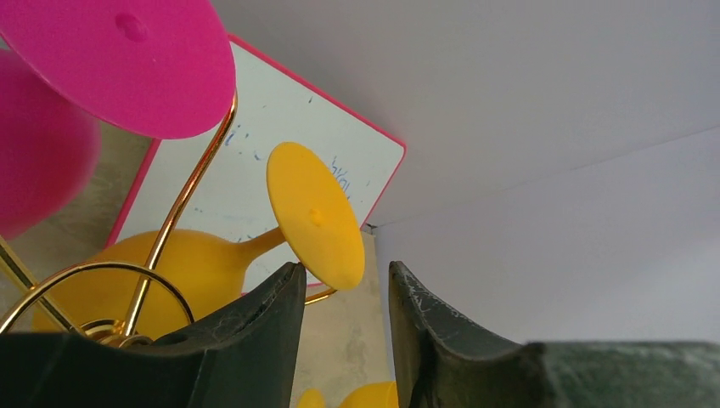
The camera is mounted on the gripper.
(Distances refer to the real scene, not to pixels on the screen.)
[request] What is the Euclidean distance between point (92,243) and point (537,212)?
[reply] 846 mm.
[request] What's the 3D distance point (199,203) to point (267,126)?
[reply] 106 mm.
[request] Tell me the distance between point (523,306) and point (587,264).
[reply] 163 mm.
